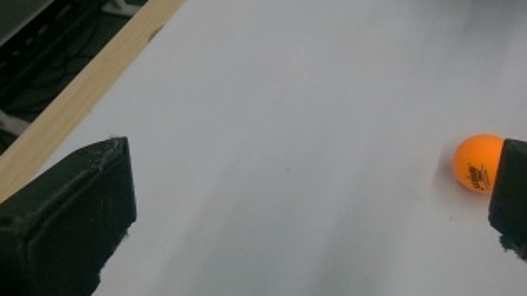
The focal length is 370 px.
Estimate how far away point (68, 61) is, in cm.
175.2
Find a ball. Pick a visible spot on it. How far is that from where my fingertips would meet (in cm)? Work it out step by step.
Where the fingertips would meet: at (310, 150), depth ~ 11.4 cm
Ball: at (479, 162), depth ~ 23.7 cm
Ahead = object depth - fingertip depth = 23.7 - 11.4 = 12.3 cm
Right of the fingertips ~ 12.0 cm
Down from the fingertips ~ 1.6 cm
Total distance = sqrt(ahead**2 + right**2 + down**2) = sqrt(12.3**2 + 12.0**2 + 1.6**2) = 17.3 cm
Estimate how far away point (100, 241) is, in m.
0.07
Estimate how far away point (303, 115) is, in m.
0.34
